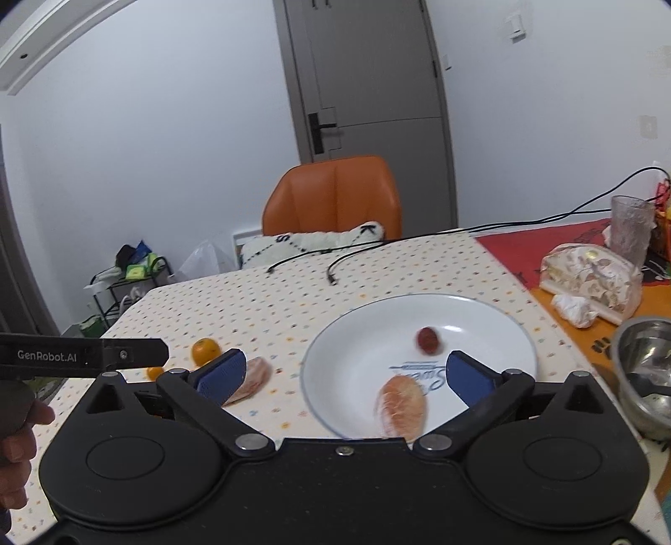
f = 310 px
> Looking at this photo, what's the depth of the plate at (495, 328)? Tell me briefly.
I'd say 11.1 in.
> Depth-wise, the surface at (572, 117) or the surface at (171, 240): which comes first? Tell me briefly.
The surface at (572, 117) sits closer.
> Please report the distance between the lens and the date at (427, 338). Tell me briefly.
Around 11.8 in.
> The plate at (495, 328) from the surface at (308, 129), distance? Tell me briefly.
About 64.0 in apart.
> camera to the surface at (308, 129) distance pls
Tell me briefly.
Roughly 63.3 in.
> What depth would a depth sensor at the camera report for the surface at (396, 208)? Tell me briefly.
Close to 34.0 in.
